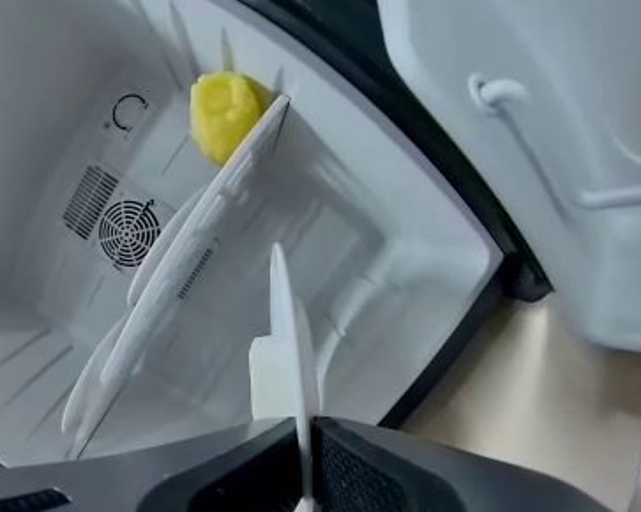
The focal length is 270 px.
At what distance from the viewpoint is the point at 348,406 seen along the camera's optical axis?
185mm

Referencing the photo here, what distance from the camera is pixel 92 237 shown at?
277 millimetres

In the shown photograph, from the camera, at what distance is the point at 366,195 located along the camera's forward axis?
0.22 metres

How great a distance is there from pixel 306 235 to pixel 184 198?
157 millimetres

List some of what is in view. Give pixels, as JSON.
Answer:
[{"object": "plate", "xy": [292, 348]}]

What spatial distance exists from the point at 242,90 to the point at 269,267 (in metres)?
0.22

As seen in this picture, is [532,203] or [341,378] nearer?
[532,203]

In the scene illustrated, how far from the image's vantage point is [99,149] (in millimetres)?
266

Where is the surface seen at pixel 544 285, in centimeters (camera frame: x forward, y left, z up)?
(15.9, -16.0, -1.6)

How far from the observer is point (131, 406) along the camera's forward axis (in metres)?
0.25

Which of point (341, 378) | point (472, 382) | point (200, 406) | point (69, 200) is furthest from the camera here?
point (200, 406)

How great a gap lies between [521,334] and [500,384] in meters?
0.04

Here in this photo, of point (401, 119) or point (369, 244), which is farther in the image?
point (369, 244)

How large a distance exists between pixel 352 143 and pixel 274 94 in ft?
0.19

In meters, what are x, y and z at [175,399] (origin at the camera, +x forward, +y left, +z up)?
(0.315, 0.207, -0.202)

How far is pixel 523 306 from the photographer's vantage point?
7.04 inches

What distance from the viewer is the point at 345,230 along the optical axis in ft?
1.13

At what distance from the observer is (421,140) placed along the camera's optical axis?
0.14m
